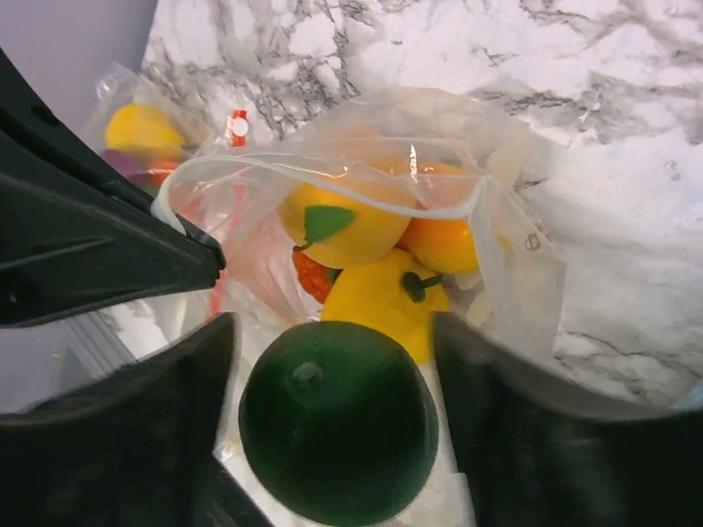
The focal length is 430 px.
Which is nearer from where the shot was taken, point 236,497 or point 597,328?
point 597,328

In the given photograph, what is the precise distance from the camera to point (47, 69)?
20.00 inches

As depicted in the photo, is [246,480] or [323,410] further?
[246,480]

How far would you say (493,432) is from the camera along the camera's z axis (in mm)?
82

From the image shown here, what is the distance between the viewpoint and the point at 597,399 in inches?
2.84

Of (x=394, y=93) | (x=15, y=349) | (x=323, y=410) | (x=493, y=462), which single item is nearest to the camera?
(x=493, y=462)

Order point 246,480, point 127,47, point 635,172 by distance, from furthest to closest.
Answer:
point 127,47 > point 246,480 > point 635,172

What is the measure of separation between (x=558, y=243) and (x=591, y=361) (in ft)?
0.264

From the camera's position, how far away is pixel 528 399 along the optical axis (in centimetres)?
7.3

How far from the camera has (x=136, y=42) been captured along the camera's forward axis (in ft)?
1.839

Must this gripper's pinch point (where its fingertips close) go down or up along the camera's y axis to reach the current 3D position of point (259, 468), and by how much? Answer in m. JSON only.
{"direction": "down", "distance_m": 0.050}

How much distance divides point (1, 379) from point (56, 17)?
0.546 meters

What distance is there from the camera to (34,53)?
19.35 inches

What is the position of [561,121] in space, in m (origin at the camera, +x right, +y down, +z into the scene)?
(0.138, -0.096, 0.285)

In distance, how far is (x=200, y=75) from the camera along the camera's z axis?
0.485 m

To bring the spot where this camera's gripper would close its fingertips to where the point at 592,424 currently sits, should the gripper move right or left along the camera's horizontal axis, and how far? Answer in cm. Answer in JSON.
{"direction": "right", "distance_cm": 3.4}

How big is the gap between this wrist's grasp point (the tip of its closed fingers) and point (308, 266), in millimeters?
186

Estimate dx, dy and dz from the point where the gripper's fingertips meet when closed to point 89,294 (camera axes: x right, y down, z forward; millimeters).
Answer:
(-90, -7, 8)

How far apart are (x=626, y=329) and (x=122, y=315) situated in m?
0.594

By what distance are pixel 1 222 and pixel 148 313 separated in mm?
453

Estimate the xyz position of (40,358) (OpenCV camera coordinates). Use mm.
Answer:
(-519, 154, 707)

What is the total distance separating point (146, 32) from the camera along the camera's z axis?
1.856ft

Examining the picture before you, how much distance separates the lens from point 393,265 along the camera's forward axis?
273 millimetres

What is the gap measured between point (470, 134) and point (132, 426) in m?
0.302

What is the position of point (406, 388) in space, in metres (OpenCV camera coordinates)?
(0.018, 0.041, 0.146)

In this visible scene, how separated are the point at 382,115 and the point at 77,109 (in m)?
0.438

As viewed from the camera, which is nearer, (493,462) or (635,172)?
(493,462)
